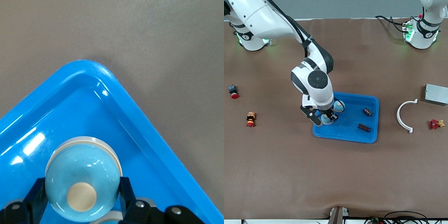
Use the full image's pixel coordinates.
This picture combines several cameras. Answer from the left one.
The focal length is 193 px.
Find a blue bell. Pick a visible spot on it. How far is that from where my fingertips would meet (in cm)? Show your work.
Where the fingertips would meet: at (82, 185), depth ≈ 16.4 cm
Blue bell: at (82, 179), depth ≈ 13.2 cm
Forward = object depth − fingertip depth = 13.2 − 16.4 = -3.2 cm
Right of the fingertips ≈ 0.2 cm
Down from the fingertips ≈ -1.6 cm
Straight-line distance = √(forward² + right² + down²) = √((-3.2)² + 0.2² + (-1.6)²) = 3.6 cm
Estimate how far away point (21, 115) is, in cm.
19.4
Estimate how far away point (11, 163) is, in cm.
23.3
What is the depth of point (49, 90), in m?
0.190
